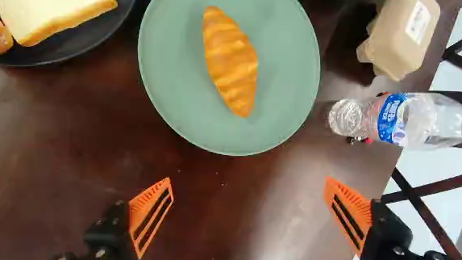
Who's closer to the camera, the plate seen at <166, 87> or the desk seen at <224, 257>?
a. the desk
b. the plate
b. the plate
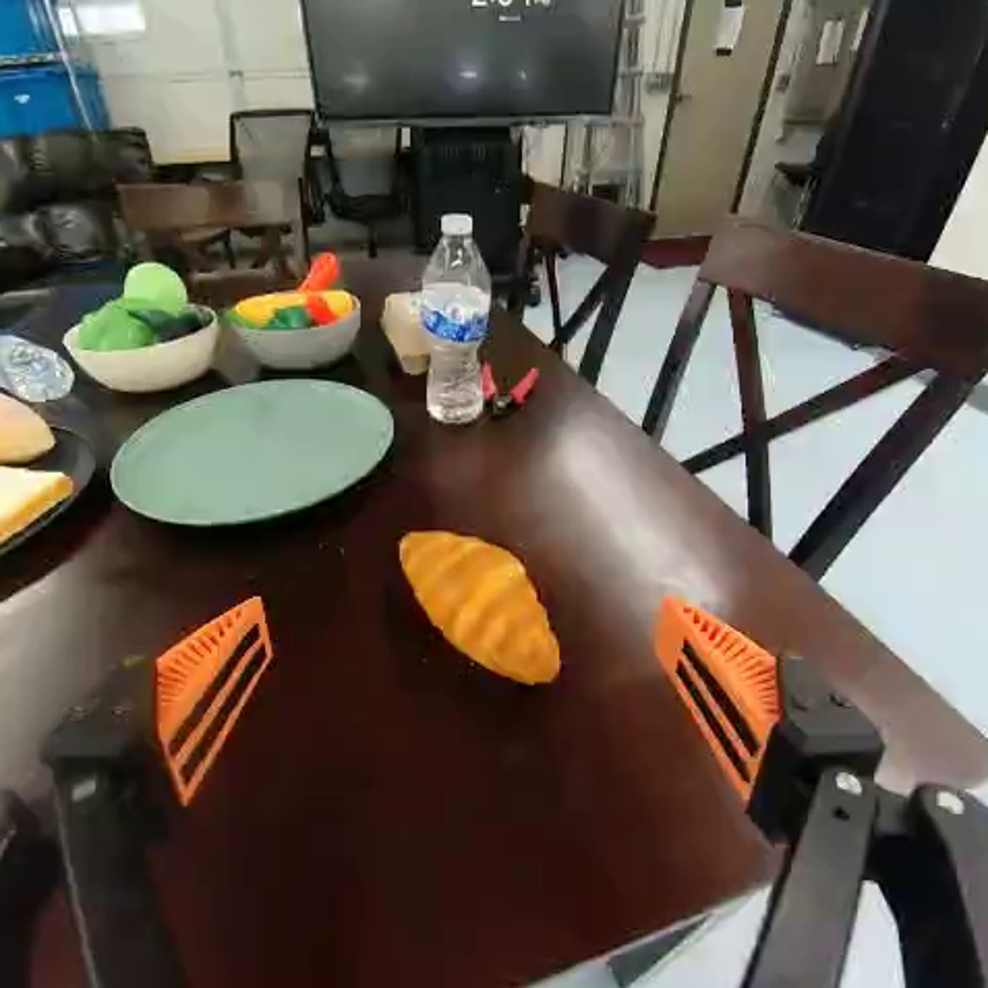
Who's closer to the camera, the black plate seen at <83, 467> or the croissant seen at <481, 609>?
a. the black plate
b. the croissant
b. the croissant
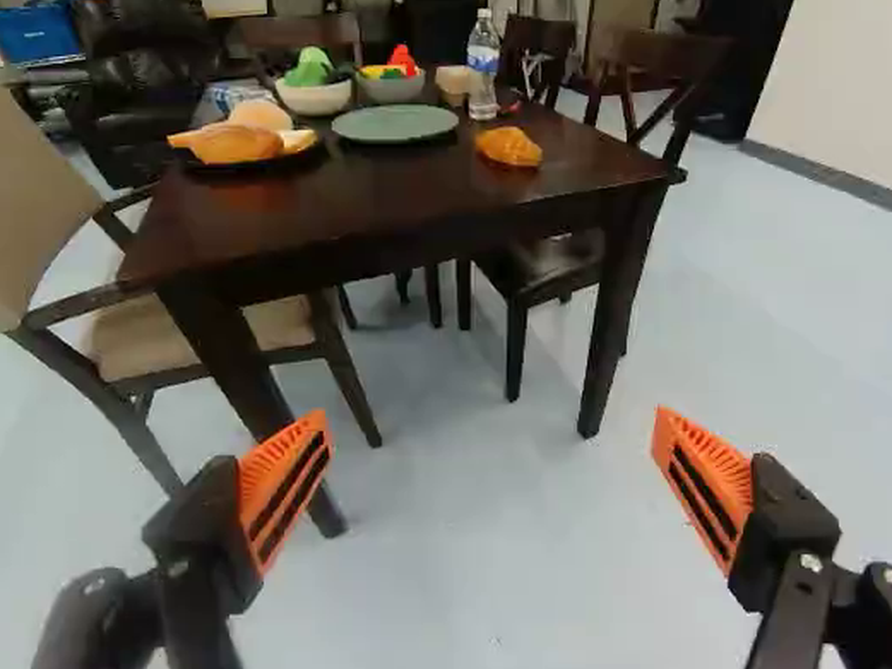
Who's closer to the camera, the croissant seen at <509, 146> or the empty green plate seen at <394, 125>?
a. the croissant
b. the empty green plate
a. the croissant
